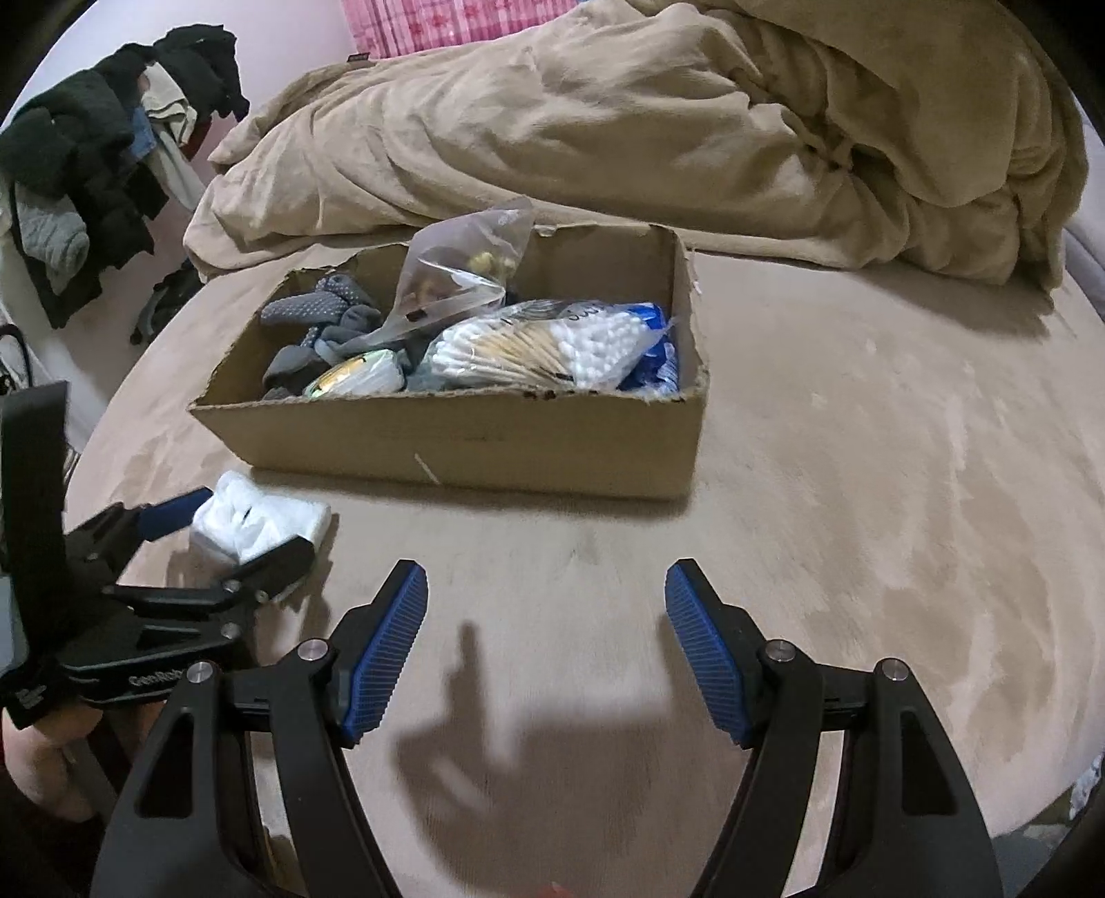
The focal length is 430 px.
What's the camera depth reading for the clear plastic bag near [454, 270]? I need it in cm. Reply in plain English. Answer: It's about 17.4 centimeters away.
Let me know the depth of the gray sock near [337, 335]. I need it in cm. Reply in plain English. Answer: About 22.1 centimeters.
